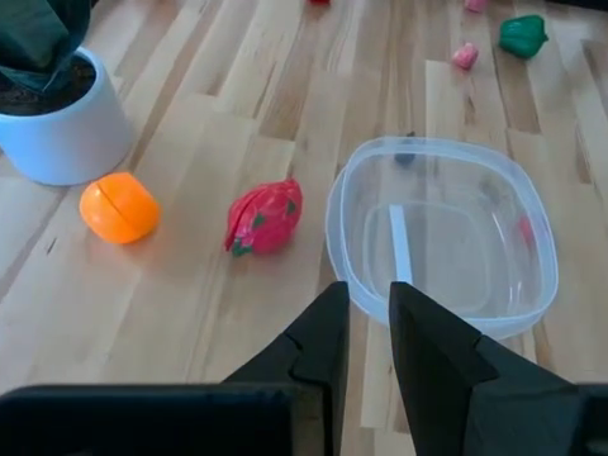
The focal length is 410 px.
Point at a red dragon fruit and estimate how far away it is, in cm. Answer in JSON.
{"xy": [266, 210], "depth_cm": 30.2}
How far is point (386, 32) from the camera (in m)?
0.521
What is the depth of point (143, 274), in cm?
31.3
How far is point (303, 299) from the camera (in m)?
0.316
